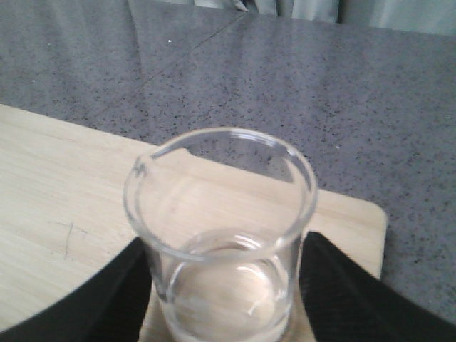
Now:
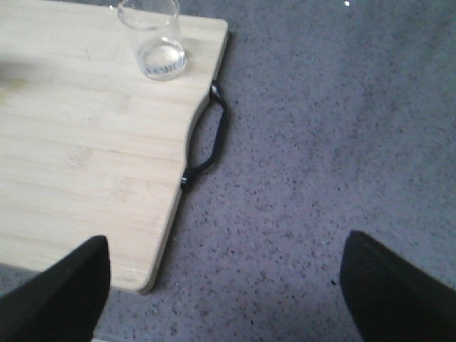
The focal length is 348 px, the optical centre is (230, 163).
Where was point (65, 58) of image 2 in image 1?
[17, 239]
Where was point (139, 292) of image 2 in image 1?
out of view
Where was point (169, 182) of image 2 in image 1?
out of view
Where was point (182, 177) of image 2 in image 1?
out of view
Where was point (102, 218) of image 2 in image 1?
out of view
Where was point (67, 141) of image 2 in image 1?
out of view
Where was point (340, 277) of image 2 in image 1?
on the gripper
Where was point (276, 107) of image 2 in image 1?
out of view
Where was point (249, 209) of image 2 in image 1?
out of view
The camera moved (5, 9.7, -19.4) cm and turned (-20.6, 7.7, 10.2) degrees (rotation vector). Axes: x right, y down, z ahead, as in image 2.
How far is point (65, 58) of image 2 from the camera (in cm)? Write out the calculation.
Match in image 1: (17, 239)
Lens distortion: small
Without the rotation = (17, 239) rotated by (20.6, -7.7, -10.2) degrees = (-37, 157)
Disparity in x = -37 - 65 = -102 px
Pixels from centre = -37 - 230 = -267 px
Depth = (focal length · move right - pixels from centre · move ahead) / disparity = (348 · 5 - (-267) · (-19.4)) / (-102) = (1740 - 5179.8) / (-102) = -3439.8 / (-102) = 33.7 cm
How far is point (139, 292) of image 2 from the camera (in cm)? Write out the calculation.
Match in image 1: out of view, so can't triangulate
Estimated depth ≈ 22.9 cm
